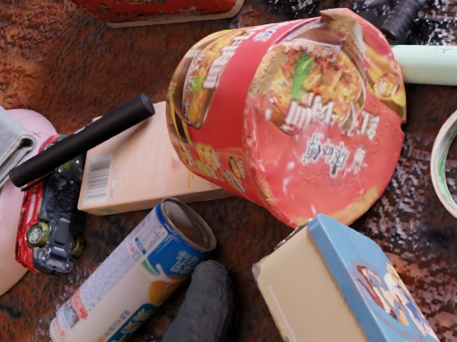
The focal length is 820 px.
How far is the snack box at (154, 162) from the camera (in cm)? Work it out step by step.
Edge pixels: (79, 193), (231, 194)
Real span parallel to the image plane ≈ 12.2 cm
Span in pixels = √((231 - 79)² + (194 - 193)²) = 152 px
Depth = focal length · real span / span in pixels = 820 · 12.2 / 152 = 65.8 cm
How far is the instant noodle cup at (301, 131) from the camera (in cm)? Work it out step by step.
Edge pixels: (166, 118), (406, 118)
Real span parallel to the image plane ≈ 15.9 cm
Span in pixels = 406 - 166 = 240 px
Depth = focal length · real span / span in pixels = 820 · 15.9 / 240 = 54.3 cm
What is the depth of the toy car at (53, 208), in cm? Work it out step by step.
Edge pixels: (64, 163), (63, 274)
Real span parallel to the image plane ≈ 9.4 cm
Span in pixels = √((64 - 63)² + (274 - 163)²) = 111 px
Depth = focal length · real span / span in pixels = 820 · 9.4 / 111 = 69.4 cm
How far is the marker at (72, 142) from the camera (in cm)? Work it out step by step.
Edge pixels: (12, 182), (151, 101)
Real span parallel to the image plane ≈ 13.0 cm
Span in pixels = √((151 - 12)² + (182 - 101)²) = 161 px
Depth = focal length · real span / span in pixels = 820 · 13.0 / 161 = 66.2 cm
